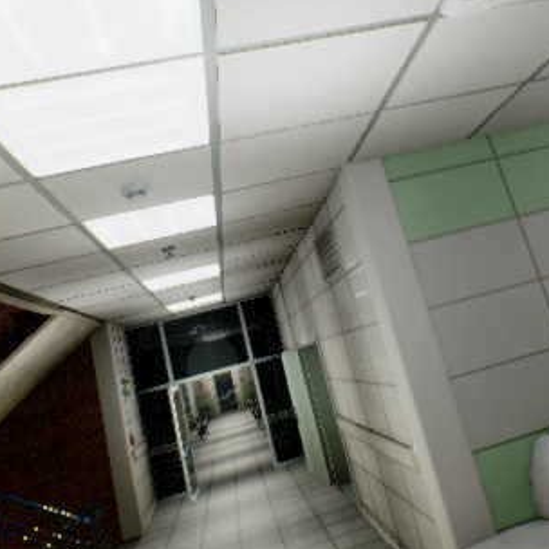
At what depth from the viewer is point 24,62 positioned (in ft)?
6.65

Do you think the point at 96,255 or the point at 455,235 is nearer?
the point at 455,235

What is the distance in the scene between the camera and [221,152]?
3406 mm

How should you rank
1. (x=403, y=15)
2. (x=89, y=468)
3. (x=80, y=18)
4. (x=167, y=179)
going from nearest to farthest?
(x=80, y=18) → (x=403, y=15) → (x=167, y=179) → (x=89, y=468)

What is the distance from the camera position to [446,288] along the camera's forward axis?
4.26 meters

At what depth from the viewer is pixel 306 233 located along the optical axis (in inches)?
264

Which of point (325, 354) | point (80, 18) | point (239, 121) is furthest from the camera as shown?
point (325, 354)

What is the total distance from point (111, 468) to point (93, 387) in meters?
1.27

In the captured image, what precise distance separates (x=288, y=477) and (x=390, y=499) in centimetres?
516

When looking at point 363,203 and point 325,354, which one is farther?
point 325,354

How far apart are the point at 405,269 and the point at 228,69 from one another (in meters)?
2.31

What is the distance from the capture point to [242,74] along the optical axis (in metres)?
2.50

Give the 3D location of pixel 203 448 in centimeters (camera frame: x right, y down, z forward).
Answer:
(-202, 489, 1774)

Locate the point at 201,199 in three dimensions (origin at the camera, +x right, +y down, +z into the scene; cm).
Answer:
(-54, -58, 428)

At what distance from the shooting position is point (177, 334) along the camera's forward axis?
1196 centimetres

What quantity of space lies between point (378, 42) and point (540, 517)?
10.8 ft

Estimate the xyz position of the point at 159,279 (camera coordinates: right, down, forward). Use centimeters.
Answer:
(-139, 0, 723)

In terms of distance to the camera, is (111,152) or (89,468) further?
(89,468)

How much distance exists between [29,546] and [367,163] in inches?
324

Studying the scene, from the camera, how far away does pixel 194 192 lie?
406cm

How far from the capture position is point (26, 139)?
2.64 meters

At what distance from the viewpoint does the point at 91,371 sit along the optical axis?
387 inches

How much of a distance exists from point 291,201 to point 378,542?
371 centimetres
